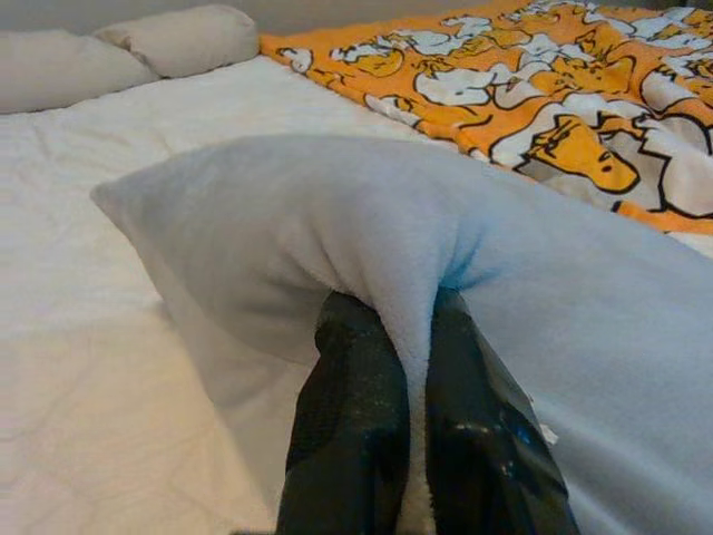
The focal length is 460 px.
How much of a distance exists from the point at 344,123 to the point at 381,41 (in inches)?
14.69

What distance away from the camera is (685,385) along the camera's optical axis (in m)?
0.09

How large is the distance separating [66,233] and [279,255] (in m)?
0.47

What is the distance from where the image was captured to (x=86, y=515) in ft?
0.82

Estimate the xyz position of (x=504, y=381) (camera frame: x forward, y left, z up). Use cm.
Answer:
(6.4, -2.0, -1.6)

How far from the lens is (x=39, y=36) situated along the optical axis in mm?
832

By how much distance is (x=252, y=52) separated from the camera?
0.96 m

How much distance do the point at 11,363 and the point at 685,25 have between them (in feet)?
3.90

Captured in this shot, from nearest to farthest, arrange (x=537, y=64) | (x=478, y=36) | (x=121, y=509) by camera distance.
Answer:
(x=121, y=509), (x=537, y=64), (x=478, y=36)

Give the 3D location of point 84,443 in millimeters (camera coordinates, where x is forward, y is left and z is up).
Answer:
(285, 175, -110)

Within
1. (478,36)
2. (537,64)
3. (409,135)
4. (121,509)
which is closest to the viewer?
(121,509)

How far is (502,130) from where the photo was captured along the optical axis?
0.57 m

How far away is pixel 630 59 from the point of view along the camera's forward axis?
706 mm

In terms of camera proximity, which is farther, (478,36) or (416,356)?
(478,36)

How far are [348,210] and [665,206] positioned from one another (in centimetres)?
45.7

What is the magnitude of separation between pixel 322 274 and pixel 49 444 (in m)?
0.29

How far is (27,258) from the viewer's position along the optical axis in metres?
0.45

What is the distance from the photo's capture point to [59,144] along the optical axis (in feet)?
2.19

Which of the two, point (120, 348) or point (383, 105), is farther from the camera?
point (383, 105)

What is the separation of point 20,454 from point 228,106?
0.61 metres

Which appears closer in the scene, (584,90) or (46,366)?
(46,366)

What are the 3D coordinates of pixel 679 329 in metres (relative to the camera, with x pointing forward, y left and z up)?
(0.104, -0.073, -0.014)

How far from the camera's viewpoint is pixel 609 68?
725mm
